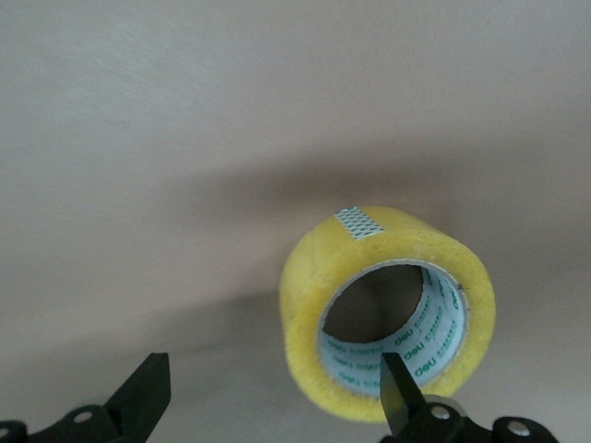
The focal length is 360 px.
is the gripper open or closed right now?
it's open

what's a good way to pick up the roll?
pinch the ring wall with one finger inside the hole and the other on the outside, keeping clear of the patterned tab.

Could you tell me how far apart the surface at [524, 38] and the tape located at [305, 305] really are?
7 in.

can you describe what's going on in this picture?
a roll of yellowish packing tape sits on a plain, pale greyish-beige surface, with soft shadows around it. its cardboard core is white on the inside with teal lettering, and there's a small patterned tab stuck on the outside. two black gripper fingers poke in from the bottom edge.

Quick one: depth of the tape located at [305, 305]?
6 in.

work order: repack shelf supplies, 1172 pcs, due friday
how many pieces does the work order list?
1172 pcs

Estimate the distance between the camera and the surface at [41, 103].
7 in.

